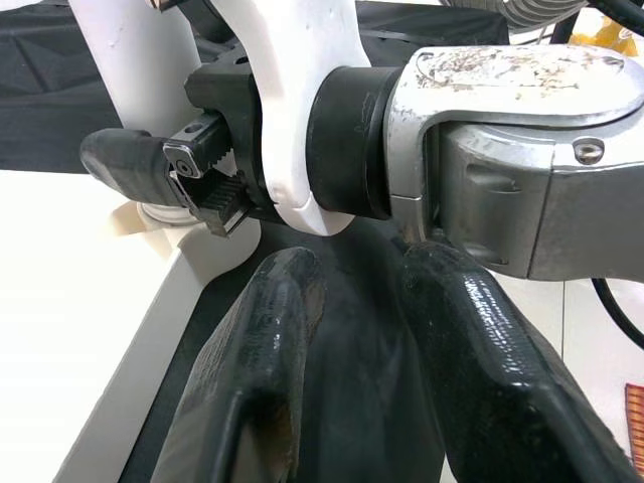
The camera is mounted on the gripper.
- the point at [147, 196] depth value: 14.8 cm
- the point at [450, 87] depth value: 9.5 cm
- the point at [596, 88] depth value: 8.5 cm
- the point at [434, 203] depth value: 10.9 cm
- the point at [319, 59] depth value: 10.8 cm
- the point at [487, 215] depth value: 9.9 cm
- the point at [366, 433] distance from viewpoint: 15.0 cm
